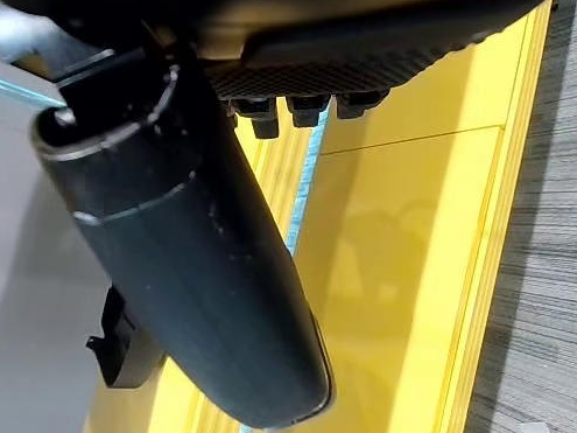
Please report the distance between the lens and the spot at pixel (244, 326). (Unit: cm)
7.1 cm.
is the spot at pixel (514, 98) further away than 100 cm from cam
No.
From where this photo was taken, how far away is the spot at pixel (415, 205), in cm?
60.0 cm.
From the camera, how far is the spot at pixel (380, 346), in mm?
575 mm.
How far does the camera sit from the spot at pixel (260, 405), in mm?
85 mm.
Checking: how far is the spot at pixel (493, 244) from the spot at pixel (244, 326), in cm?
51.6 cm.
